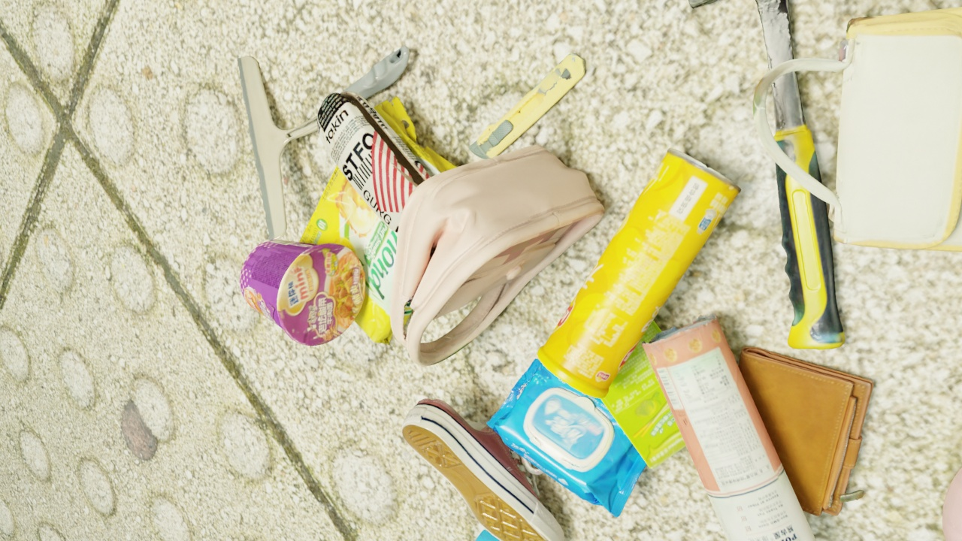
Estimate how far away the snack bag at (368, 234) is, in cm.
76.8
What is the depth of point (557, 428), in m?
0.663
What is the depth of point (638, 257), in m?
0.556
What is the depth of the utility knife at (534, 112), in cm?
67.7
